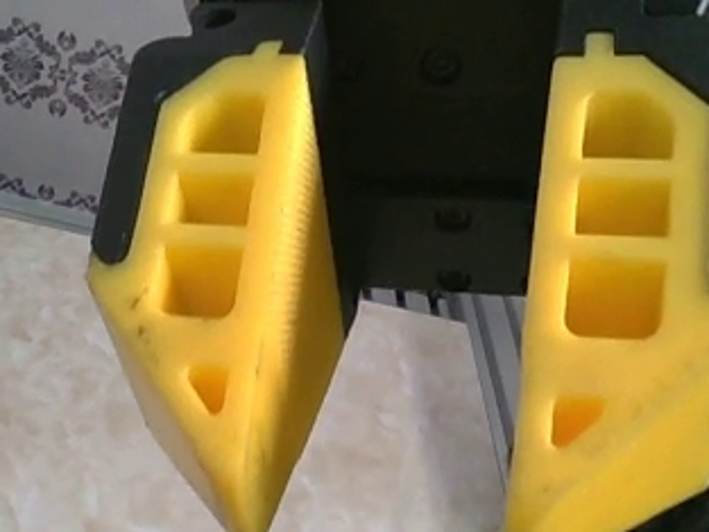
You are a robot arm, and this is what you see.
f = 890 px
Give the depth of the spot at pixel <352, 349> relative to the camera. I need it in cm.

It's 64.4 cm away.

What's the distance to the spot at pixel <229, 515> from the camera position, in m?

Close to 0.103 m.

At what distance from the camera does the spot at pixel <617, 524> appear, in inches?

The depth is 4.1 in.

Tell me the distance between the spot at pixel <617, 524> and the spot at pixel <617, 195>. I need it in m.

roughly 0.039 m

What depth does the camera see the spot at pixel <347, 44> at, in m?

It's about 0.147 m away.

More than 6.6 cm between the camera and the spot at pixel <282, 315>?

Yes

